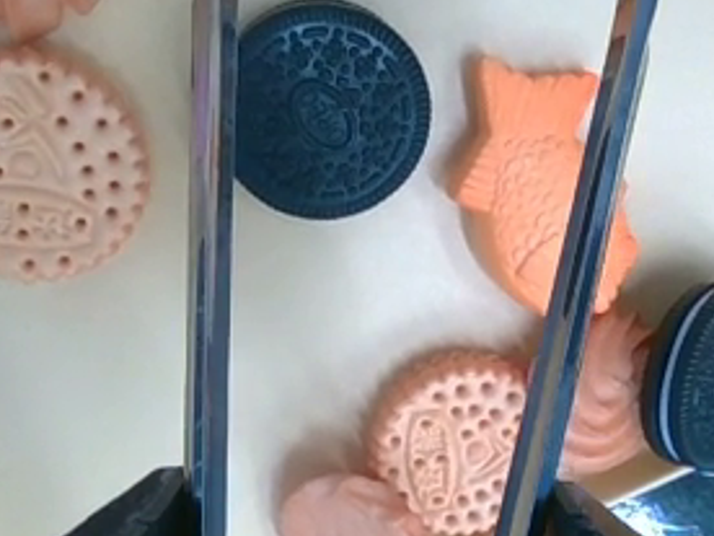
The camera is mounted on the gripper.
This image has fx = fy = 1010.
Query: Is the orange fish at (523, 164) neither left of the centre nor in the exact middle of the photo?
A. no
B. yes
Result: B.
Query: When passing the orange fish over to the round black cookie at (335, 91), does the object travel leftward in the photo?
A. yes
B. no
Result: A.
